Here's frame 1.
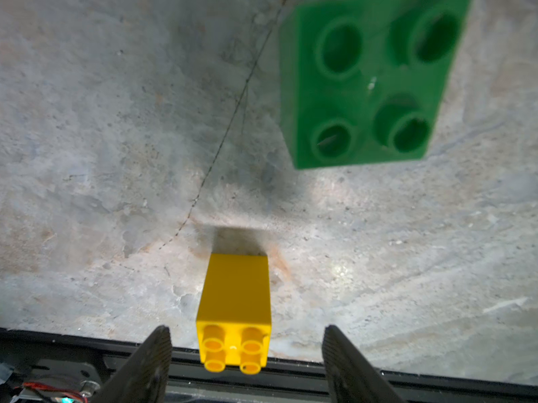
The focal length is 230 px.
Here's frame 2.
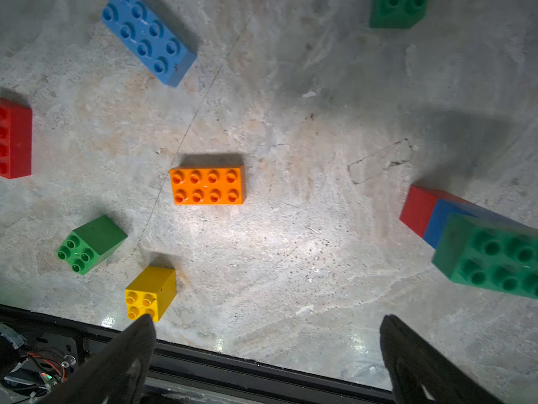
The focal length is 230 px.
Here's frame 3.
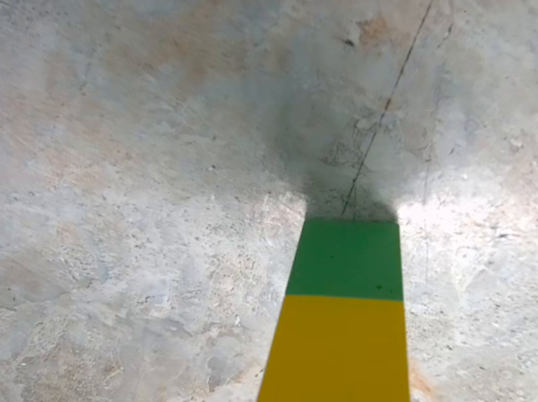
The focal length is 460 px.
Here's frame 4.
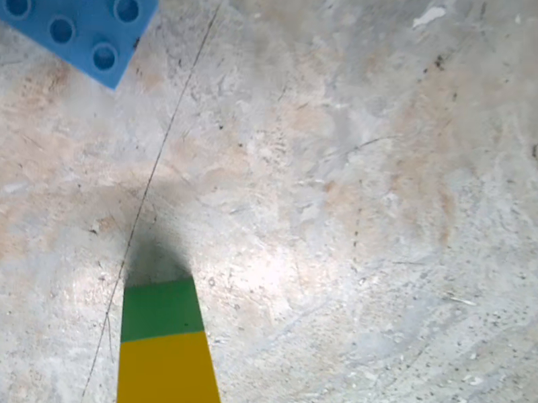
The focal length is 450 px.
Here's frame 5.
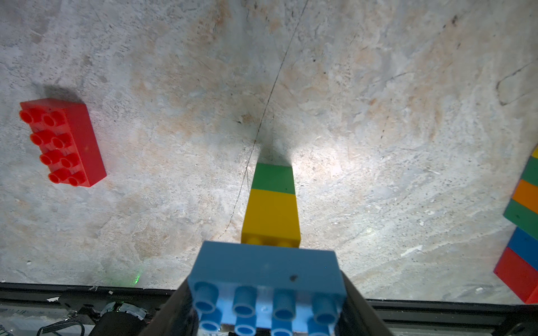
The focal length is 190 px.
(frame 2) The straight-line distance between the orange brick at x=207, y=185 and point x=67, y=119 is 15 centimetres.
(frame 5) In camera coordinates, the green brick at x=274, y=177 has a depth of 14 centimetres.
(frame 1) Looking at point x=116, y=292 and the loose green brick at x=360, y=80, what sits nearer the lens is the loose green brick at x=360, y=80.
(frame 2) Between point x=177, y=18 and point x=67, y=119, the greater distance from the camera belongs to point x=67, y=119.
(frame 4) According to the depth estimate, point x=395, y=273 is 22 centimetres from the camera.
